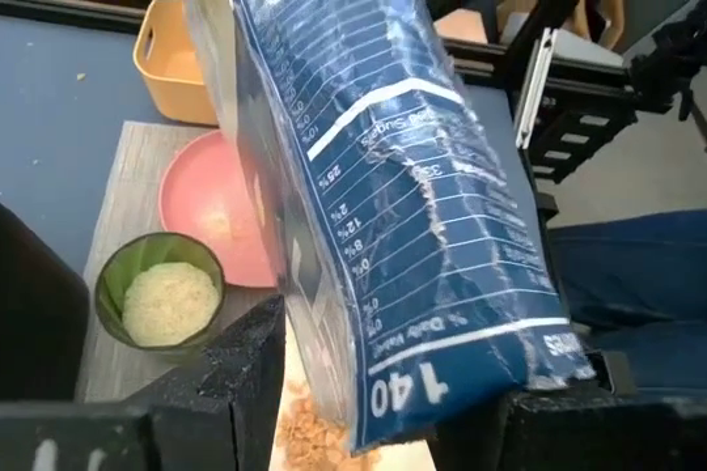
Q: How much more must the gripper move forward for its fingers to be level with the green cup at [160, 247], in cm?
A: 20.8
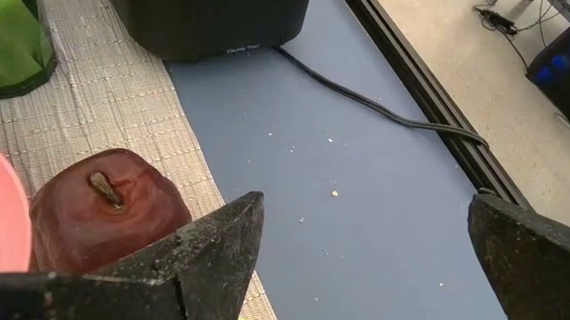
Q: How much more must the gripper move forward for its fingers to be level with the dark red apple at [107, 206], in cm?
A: 3.1
